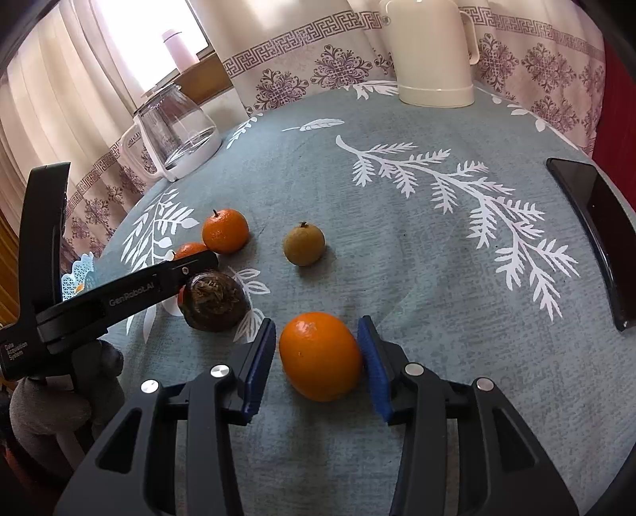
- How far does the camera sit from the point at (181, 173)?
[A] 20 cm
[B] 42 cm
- B
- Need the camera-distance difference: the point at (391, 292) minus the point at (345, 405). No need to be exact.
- 3 cm
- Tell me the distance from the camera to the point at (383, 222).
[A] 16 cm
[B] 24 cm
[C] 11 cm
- A
